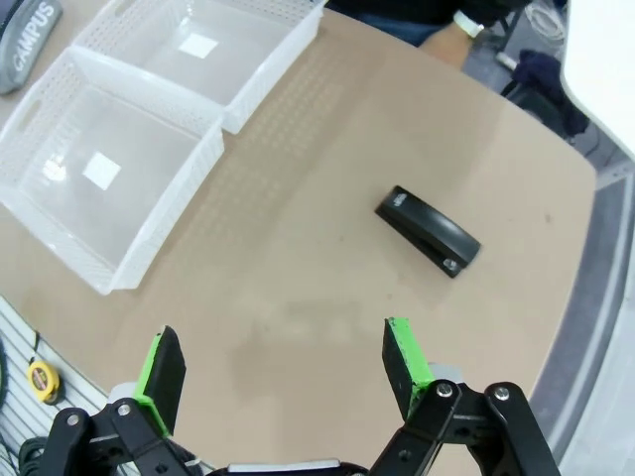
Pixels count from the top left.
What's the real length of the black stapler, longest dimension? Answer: approximately 10.7cm
